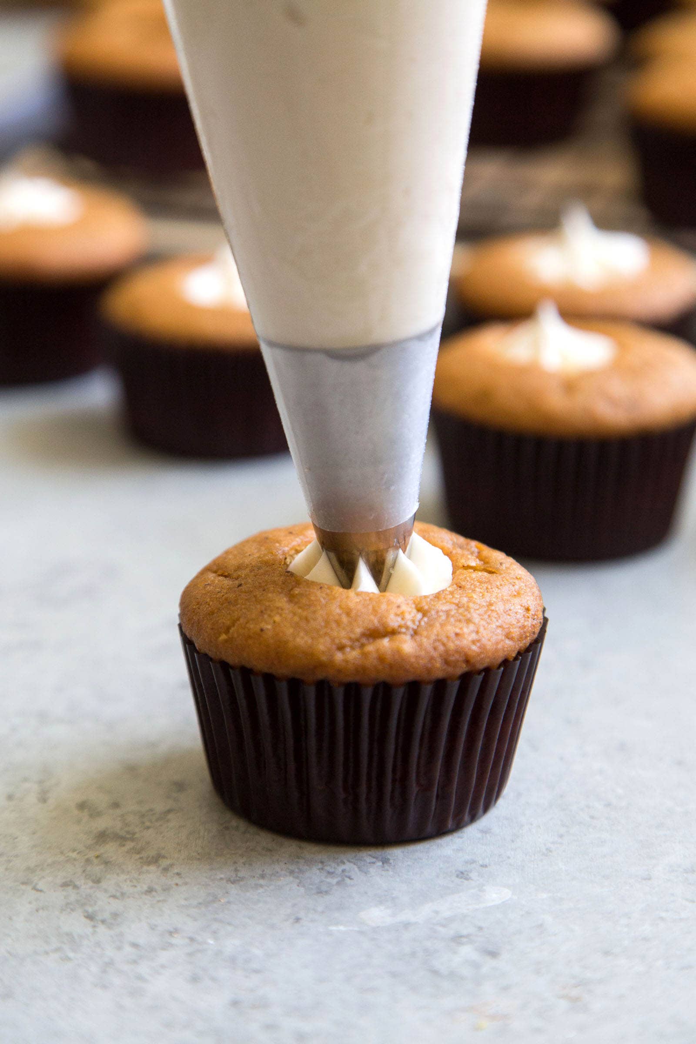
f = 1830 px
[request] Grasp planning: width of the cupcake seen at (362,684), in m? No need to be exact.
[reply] 0.06 metres.
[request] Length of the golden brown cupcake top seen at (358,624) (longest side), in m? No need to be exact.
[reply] 0.07 metres.
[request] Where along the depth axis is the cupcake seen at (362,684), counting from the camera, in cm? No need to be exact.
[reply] 34 centimetres.
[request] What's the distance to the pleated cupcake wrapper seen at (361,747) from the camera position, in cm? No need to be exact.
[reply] 35 centimetres.
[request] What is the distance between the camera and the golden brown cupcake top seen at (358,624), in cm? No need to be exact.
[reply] 34 centimetres.
